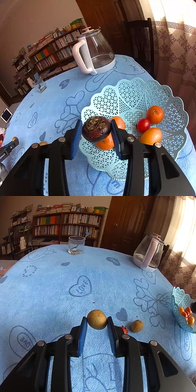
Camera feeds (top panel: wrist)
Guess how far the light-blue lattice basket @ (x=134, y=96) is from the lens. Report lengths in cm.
It's roughly 22.5 centimeters from the lens.
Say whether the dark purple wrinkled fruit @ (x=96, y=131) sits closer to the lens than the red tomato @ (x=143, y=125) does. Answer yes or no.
yes
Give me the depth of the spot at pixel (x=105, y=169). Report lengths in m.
I'd estimate 0.109 meters.
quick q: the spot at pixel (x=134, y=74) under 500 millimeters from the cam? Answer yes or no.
yes
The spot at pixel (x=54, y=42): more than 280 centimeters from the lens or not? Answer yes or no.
no
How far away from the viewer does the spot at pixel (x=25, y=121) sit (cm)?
Close to 33.4 centimeters.
